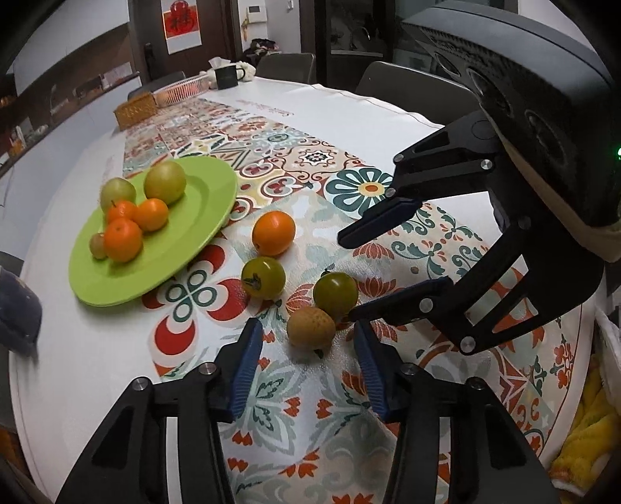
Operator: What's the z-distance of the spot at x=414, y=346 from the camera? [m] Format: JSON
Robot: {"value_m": 0.138}
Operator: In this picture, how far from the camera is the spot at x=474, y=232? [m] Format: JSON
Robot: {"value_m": 0.197}
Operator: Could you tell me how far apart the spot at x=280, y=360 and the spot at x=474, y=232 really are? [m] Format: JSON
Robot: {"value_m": 0.214}
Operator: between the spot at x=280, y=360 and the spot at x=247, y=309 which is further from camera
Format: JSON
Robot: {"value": "spot at x=247, y=309"}
